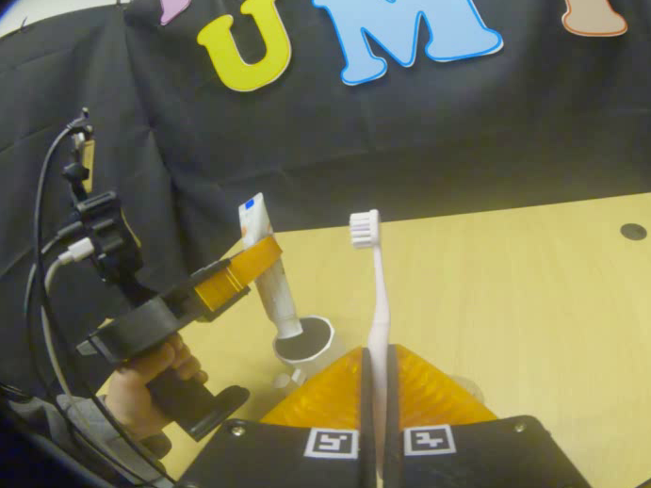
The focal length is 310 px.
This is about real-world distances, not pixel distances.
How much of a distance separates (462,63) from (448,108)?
0.376 ft

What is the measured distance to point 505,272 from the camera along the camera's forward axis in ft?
1.551

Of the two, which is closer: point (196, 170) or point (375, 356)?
point (375, 356)

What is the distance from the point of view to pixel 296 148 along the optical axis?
78.3 centimetres

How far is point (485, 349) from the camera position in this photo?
366 millimetres

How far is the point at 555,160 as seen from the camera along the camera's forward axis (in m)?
0.481

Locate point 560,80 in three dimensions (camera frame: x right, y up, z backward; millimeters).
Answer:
(422, 343, -363)

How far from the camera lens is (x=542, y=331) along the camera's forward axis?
33.7cm

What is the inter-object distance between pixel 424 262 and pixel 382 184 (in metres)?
0.257

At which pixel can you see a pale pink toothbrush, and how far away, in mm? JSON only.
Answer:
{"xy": [382, 331], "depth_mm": 147}

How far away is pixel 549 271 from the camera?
1.362 feet

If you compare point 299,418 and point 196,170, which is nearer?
point 299,418

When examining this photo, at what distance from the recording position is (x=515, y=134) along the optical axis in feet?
1.611

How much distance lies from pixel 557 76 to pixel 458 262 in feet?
1.537

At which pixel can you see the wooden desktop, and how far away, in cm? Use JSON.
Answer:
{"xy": [545, 318], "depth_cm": 35.0}

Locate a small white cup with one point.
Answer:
(305, 341)

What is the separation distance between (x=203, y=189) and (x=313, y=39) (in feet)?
2.444

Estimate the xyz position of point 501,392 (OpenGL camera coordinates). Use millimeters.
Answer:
(208, -219, -296)

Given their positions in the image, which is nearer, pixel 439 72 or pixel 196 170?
pixel 439 72

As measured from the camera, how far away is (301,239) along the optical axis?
96.2 cm
